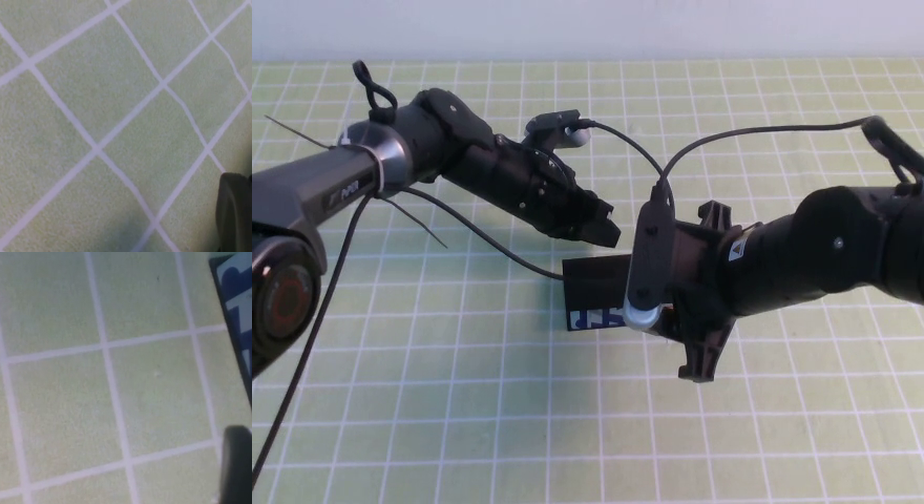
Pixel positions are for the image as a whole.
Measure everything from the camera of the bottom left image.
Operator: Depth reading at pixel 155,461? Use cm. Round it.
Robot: 19 centimeters.
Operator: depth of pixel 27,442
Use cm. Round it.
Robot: 18 centimeters.
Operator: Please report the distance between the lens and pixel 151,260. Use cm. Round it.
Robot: 20 centimeters.
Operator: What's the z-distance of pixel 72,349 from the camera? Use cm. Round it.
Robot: 19 centimeters.
